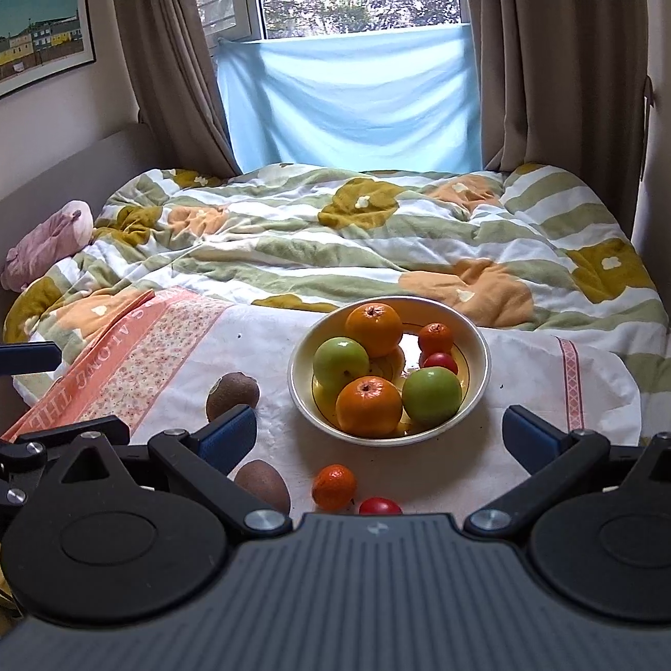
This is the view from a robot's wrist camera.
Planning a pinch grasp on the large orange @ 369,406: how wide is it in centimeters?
5.7 centimeters

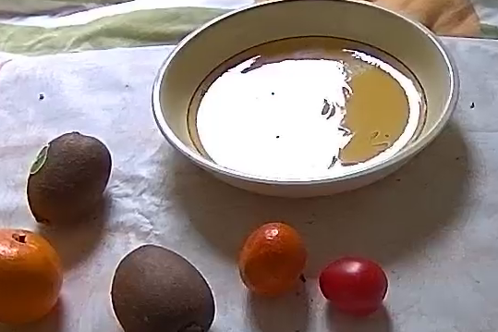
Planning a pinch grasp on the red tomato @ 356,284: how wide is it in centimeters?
3.5 centimeters

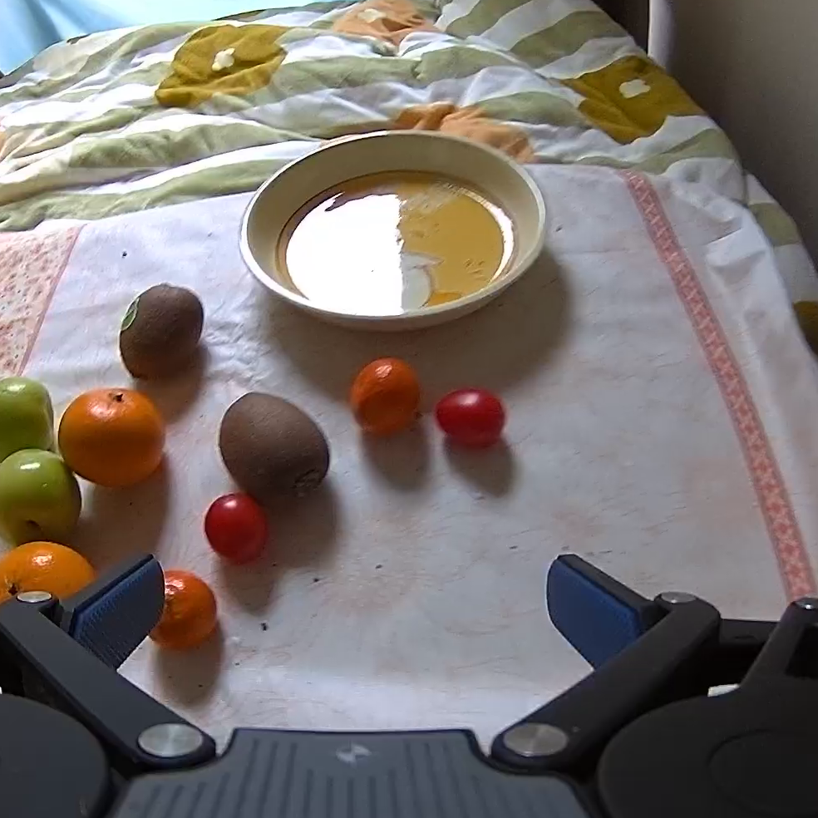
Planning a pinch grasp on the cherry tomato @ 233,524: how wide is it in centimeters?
2.9 centimeters

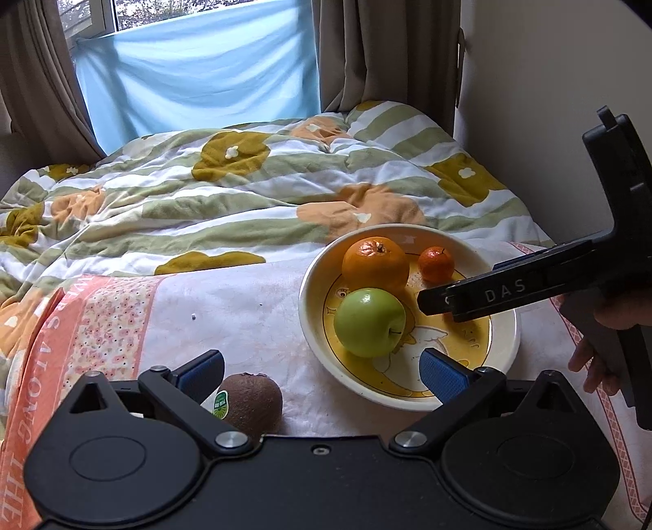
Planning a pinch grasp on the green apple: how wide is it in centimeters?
5.2 centimeters

